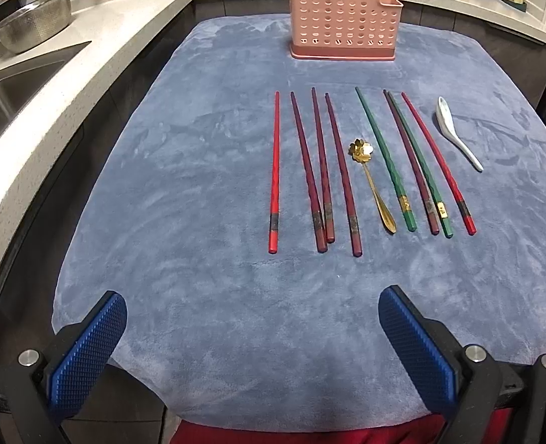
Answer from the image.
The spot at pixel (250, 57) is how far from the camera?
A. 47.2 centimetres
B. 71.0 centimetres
A
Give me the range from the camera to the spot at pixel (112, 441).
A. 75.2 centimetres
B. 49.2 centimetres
B
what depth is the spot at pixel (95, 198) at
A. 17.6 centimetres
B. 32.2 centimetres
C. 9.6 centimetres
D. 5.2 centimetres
B
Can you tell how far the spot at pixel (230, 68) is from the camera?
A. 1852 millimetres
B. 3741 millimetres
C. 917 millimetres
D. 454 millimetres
D
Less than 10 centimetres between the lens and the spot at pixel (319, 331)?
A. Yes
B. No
B
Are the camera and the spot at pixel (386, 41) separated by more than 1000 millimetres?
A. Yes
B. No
B
